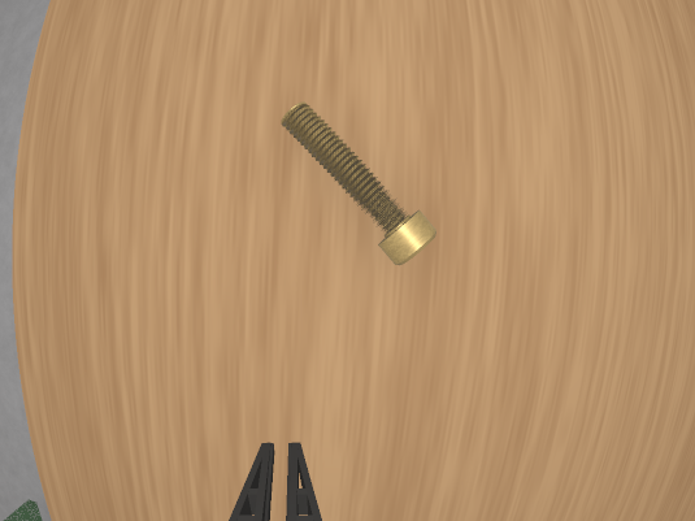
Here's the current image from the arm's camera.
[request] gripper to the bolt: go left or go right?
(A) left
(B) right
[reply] (B)
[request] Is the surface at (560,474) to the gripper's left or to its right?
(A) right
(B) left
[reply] (A)
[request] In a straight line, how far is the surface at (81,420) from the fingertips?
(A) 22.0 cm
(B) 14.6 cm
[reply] (A)
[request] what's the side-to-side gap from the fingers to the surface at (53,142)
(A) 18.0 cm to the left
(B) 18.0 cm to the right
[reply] (A)
